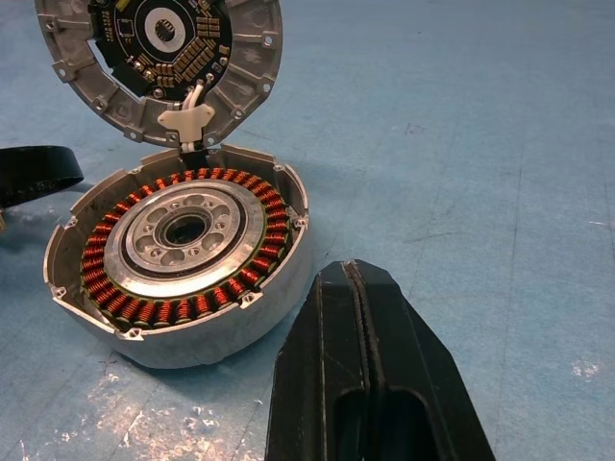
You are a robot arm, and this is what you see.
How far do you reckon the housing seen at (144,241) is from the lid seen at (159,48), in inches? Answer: 3.2 in
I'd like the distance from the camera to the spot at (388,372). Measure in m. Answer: 0.062 m
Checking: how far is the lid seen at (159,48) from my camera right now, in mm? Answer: 157 mm
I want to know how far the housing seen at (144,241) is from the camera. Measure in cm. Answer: 14.4 cm
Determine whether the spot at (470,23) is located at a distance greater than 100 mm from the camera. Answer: yep
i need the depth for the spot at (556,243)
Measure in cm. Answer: 16.1 cm
